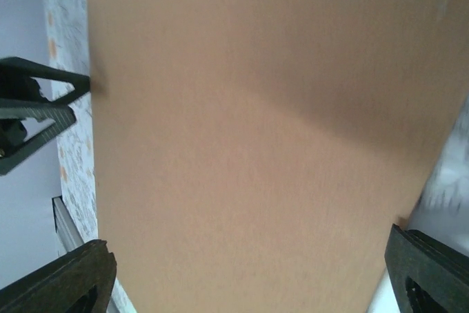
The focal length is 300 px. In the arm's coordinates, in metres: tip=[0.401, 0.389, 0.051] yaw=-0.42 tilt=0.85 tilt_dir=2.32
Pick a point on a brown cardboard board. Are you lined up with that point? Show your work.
Brown cardboard board: pixel (281, 88)
Going straight down, the gripper lands at: (317, 223)
Gap right in the picture ≈ -0.016 m
Gap up in the picture ≈ 0.054 m
Picture right, in the arm's axes = (cos(yaw), sin(yaw)) = (cos(-0.42), sin(-0.42)) = (0.913, -0.408)
Picture up, in the arm's axes = (-sin(yaw), cos(yaw)) = (0.408, 0.913)
Move = gap right × picture right + gap up × picture up = -0.016 × (0.913, -0.408) + 0.054 × (0.408, 0.913) = (0.007, 0.056) m
Target = tip + move = (0.401, 0.389) + (0.007, 0.056) = (0.408, 0.445) m
Distance to move = √(0.007² + 0.056²) = 0.056 m
Lined up (within 0.02 m)? 0.056 ≥ 0.02, so no
